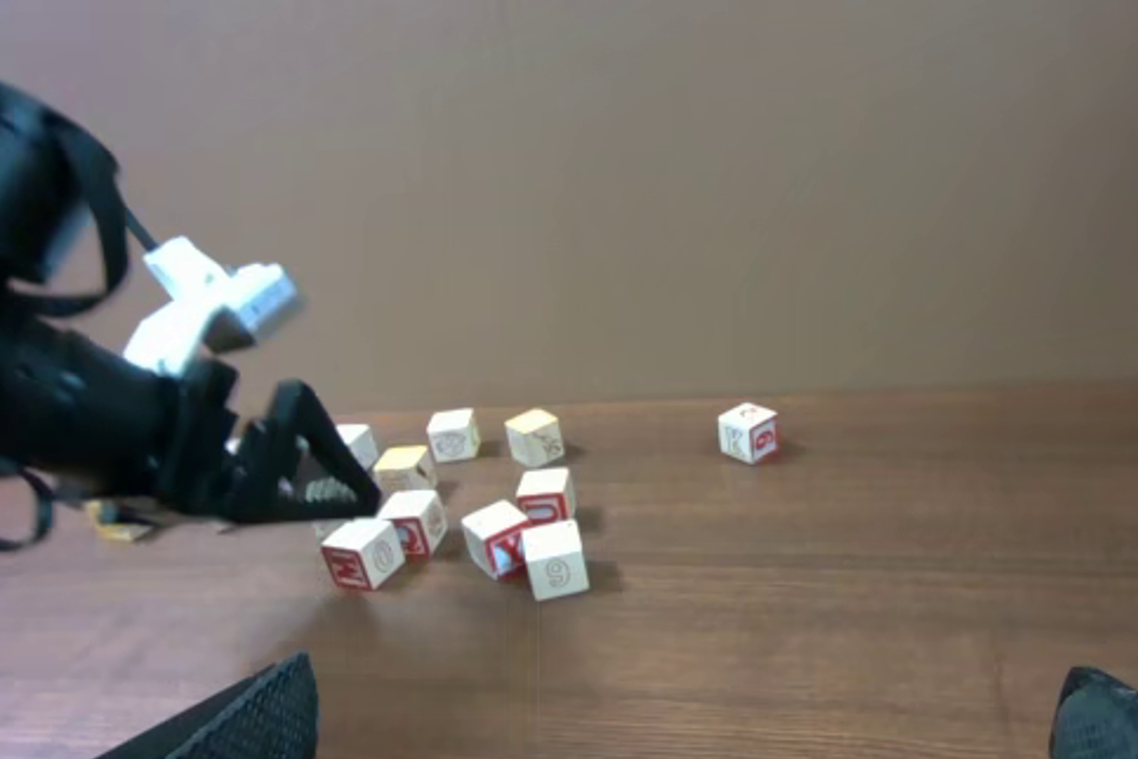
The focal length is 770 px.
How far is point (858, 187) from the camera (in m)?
0.557
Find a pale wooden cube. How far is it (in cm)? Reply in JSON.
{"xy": [533, 432], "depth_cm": 55.0}
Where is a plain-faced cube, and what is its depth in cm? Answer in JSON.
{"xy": [491, 526], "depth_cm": 43.7}
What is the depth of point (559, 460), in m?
0.569
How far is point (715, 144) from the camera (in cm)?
55.7
